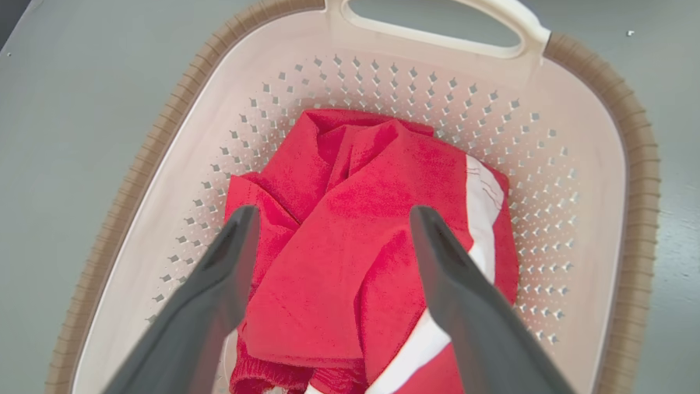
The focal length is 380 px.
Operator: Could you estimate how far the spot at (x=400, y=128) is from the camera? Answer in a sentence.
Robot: From the viewpoint of this photo, the spot at (x=400, y=128) is 0.250 m away.
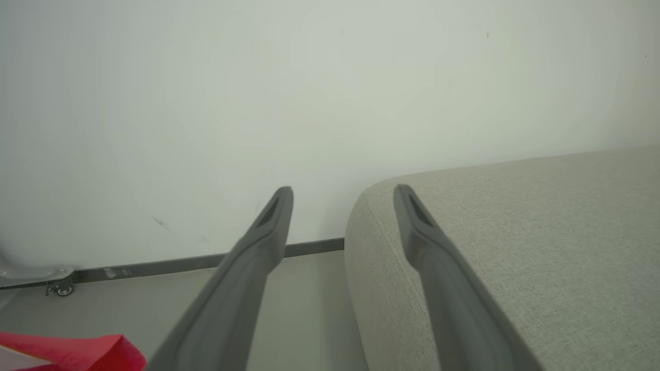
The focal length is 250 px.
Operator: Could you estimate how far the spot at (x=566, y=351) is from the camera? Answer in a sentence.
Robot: From the viewpoint of this photo, the spot at (x=566, y=351) is 0.190 m away.
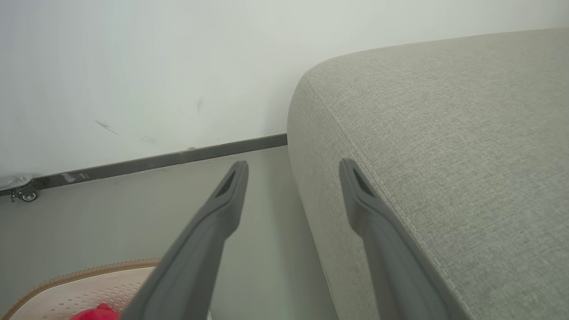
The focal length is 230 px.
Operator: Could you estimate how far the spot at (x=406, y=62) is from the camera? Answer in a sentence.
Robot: From the viewpoint of this photo, the spot at (x=406, y=62) is 0.322 m away.
